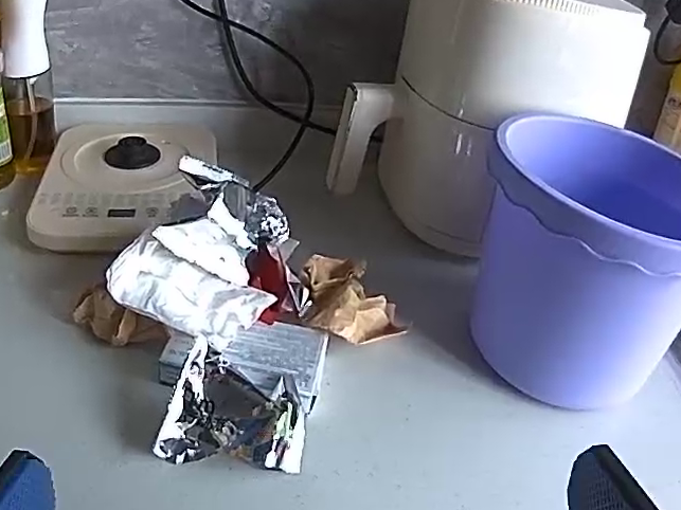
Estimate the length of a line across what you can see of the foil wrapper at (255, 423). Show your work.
True size ≈ 8.5 cm
Endpoints: (172, 395), (302, 440)
Apparent size = √((302 - 172)² + (440 - 395)²) = 138 px
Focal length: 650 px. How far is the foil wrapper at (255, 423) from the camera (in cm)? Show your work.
Distance from the camera = focal length × true size / apparent size = 650 × 8.5 / 138 = 40.0 cm
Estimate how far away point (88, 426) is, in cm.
39.3
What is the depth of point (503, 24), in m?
0.469
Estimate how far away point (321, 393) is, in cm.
44.4
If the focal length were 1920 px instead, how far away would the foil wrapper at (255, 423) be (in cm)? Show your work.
Distance from the camera = focal length × true size / apparent size = 1920 × 8.5 / 138 = 118.3 cm
